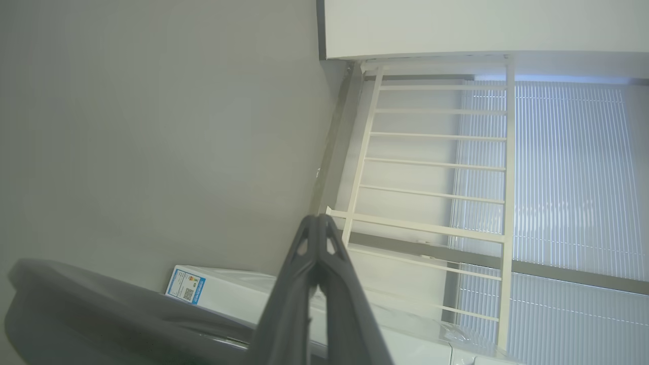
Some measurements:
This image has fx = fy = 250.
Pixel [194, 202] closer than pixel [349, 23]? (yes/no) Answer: Yes.
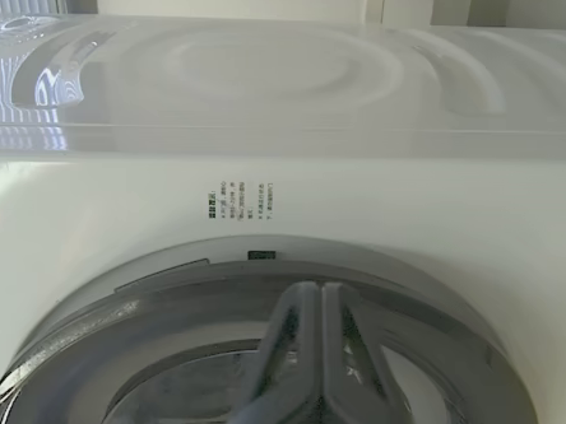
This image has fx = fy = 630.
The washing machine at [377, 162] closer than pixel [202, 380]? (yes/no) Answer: Yes.
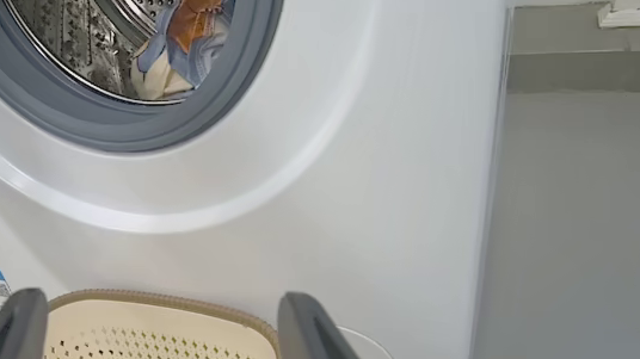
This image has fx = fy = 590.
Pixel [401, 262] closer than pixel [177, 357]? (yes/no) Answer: Yes.
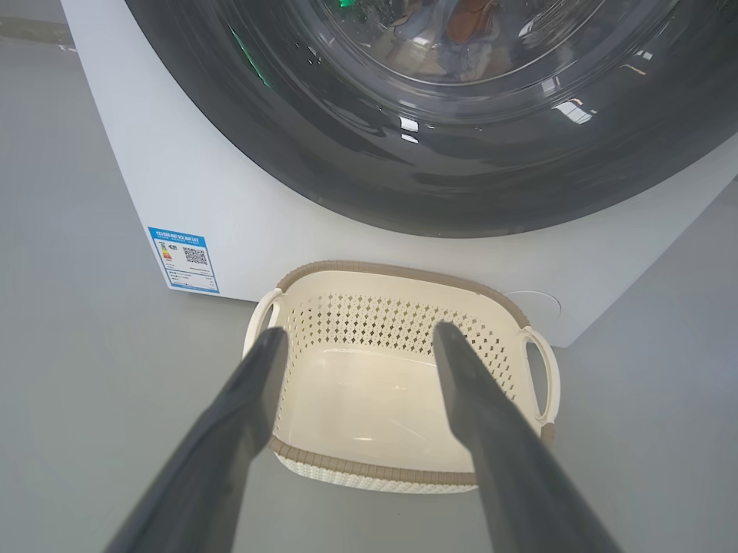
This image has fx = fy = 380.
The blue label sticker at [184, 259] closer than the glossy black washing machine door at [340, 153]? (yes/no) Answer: No.
